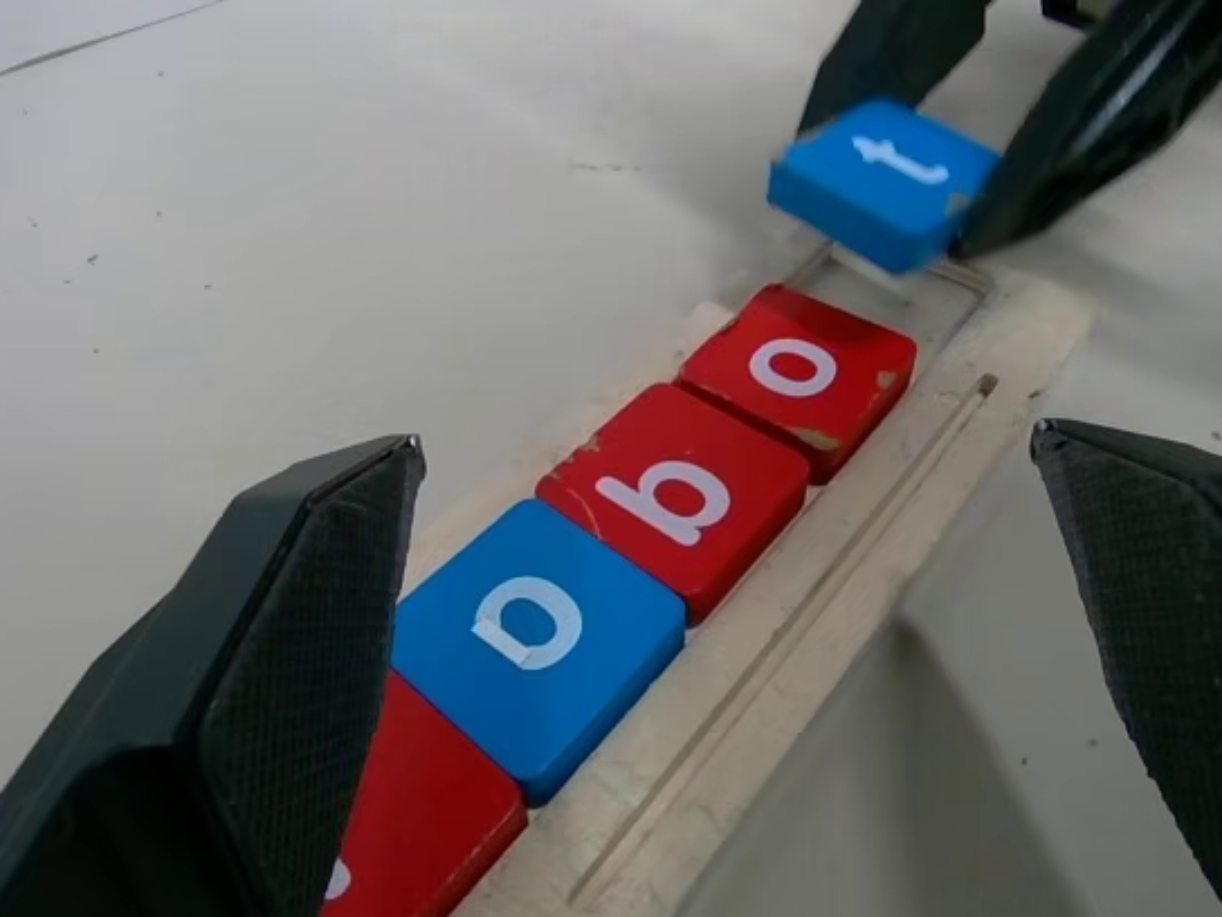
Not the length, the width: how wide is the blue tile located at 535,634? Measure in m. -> 0.030 m
